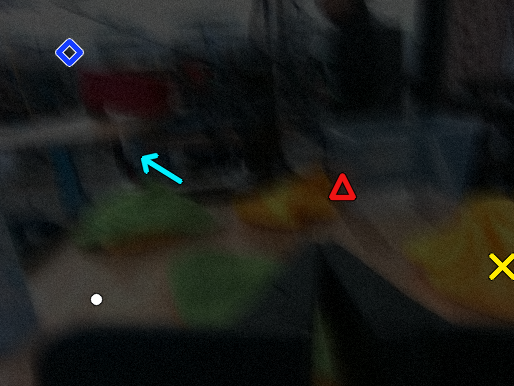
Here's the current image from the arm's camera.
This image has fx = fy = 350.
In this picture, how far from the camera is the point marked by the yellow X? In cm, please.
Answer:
It's roughly 31.3 centimetres from the lens.
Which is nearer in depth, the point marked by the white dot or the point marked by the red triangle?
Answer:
The point marked by the white dot.
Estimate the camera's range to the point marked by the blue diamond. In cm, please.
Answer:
Around 460.2 centimetres.
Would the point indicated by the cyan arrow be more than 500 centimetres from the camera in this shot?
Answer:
No
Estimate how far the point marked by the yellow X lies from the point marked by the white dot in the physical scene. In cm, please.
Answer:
Roughly 46.3 centimetres.
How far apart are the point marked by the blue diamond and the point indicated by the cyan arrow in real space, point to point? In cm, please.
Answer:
It's about 340.4 centimetres.
